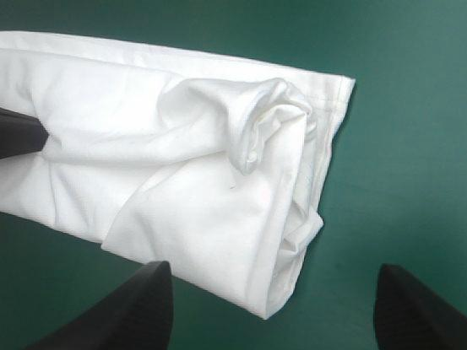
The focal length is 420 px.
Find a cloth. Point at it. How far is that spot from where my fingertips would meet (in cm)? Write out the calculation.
Where the fingertips would meet: pixel (274, 292), depth ≈ 12.2 cm
Cloth: pixel (184, 158), depth ≈ 25.7 cm
Ahead = object depth - fingertip depth = 25.7 - 12.2 = 13.5 cm
Right of the fingertips ≈ -5.4 cm
Down from the fingertips ≈ -4.7 cm
Distance = sqrt(ahead^2 + right^2 + down^2) = sqrt(13.5^2 + (-5.4)^2 + (-4.7)^2) = 15.3 cm
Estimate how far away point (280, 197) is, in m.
0.235
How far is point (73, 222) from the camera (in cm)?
29.4
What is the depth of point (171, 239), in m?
0.255
